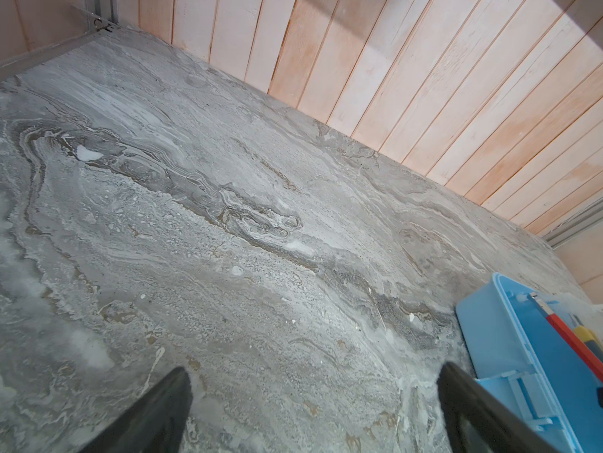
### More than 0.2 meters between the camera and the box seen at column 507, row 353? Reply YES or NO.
YES

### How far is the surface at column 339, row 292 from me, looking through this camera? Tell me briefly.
Close to 0.285 meters.

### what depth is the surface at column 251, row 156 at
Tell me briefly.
Around 0.367 meters.

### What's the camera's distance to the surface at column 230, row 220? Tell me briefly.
Roughly 0.284 meters.

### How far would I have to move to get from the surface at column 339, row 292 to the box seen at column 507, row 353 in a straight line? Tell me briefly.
~0.187 meters

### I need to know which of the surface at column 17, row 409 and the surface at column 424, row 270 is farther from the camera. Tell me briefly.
The surface at column 424, row 270.

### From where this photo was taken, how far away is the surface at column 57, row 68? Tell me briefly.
0.318 meters from the camera.

